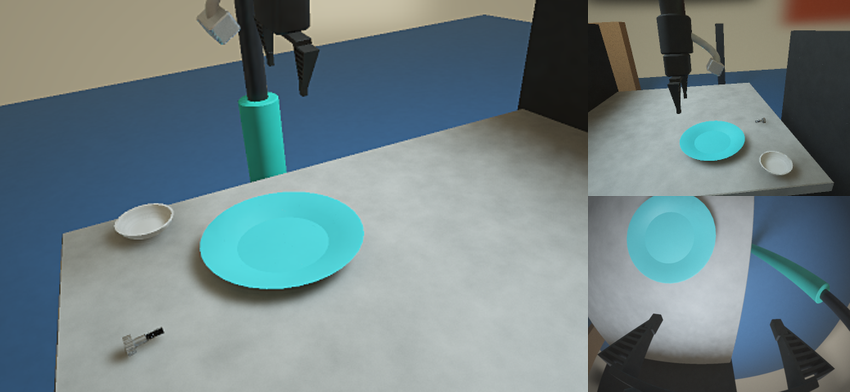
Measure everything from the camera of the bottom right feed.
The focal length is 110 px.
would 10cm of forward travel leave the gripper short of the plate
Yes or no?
yes
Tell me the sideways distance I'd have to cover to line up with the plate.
10cm left
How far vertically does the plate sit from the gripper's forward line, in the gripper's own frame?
6cm up
